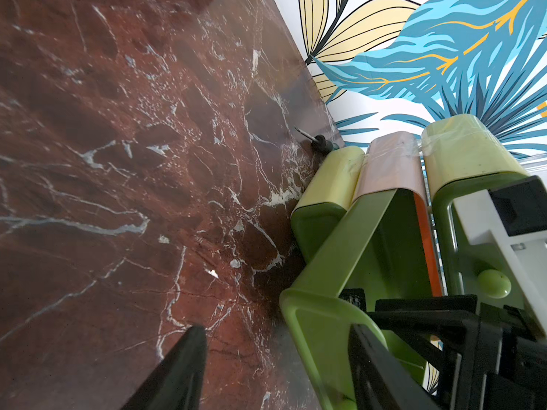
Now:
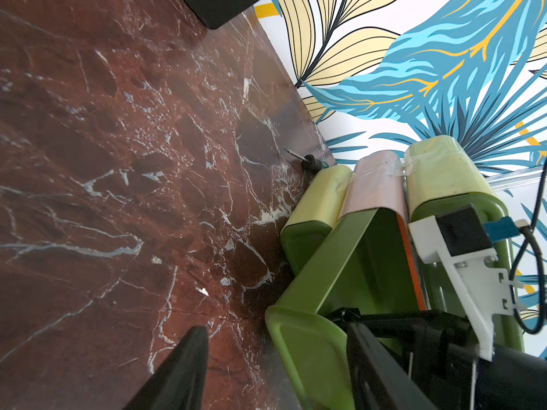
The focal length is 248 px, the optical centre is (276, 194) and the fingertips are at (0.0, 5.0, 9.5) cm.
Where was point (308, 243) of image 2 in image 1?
[321, 226]
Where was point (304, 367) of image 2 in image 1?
[318, 351]
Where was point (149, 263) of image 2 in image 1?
[156, 242]
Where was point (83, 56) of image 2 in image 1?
[79, 10]
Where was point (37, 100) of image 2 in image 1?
[28, 56]
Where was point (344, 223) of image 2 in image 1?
[360, 204]
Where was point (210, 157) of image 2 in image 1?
[218, 132]
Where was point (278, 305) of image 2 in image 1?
[294, 288]
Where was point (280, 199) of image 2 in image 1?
[290, 180]
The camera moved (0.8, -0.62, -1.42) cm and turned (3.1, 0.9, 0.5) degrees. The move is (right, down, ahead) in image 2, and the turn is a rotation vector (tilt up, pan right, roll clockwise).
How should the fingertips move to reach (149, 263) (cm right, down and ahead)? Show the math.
Same point in image 1: (156, 242)
Lens distortion: small
Without the rotation = (156, 242) rotated by (-3.1, -0.9, -0.5) degrees = (150, 258)
Shift in y = 258 - 263 = -5 px, too small to triangulate
Estimated depth ≈ 16.8 cm
Right of the camera ≈ -8.6 cm
Down from the camera ≈ 4.4 cm
From the fingertips = (right, down, depth) - fingertips = (-8.6, 4.4, 16.8) - (0.0, 5.0, 9.5) = (-8.6, -0.6, 7.3) cm
Between the fingers? no
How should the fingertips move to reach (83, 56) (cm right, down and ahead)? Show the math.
Same point in image 1: (79, 10)
Lens distortion: small
Without the rotation = (79, 10) rotated by (-3.1, -0.9, -0.5) degrees = (79, 30)
Shift in y = 30 - 56 = -26 px
Pixels from centre = 30 - 194 = -164 px
Depth = (focal length · move down - pixels from centre · move ahead) / shift = (248 · (-0.62) - (-164) · (-1.42)) / (-26) = (-153.76 - 232.88) / (-26) = -386.64 / (-26) = 14.9 cm
Right of the camera ≈ -11.7 cm
Down from the camera ≈ -7.9 cm
From the fingertips = (right, down, depth) - fingertips = (-11.7, -7.9, 14.9) - (0.0, 5.0, 9.5) = (-11.7, -12.9, 5.4) cm
Between the fingers? no
